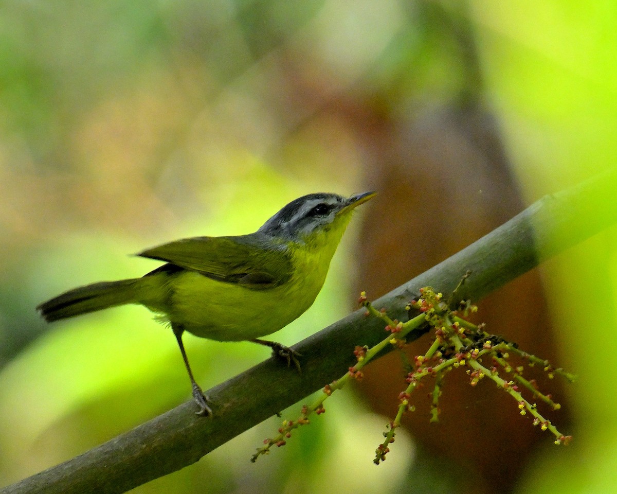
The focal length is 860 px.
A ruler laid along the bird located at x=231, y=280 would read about 0.122 m.
